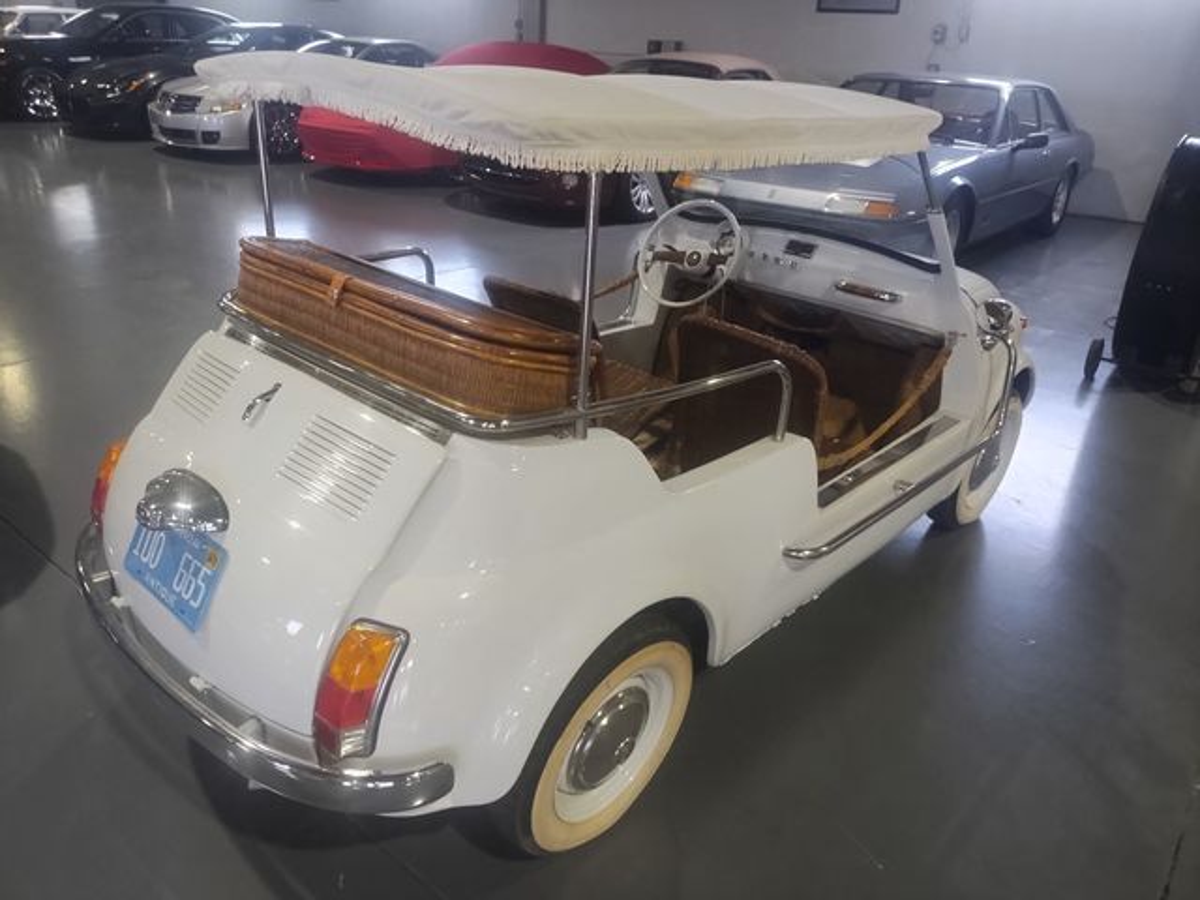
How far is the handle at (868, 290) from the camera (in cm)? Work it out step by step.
Edge pixels: (834, 284), (900, 300)
True size ≈ 19.8 cm
Apparent size = √((900 − 834)² + (300 − 284)²) = 68 px
Focal length ≈ 870 px
Depth = focal length × true size ÷ apparent size = 870 × 19.8 ÷ 68 = 253.3 cm
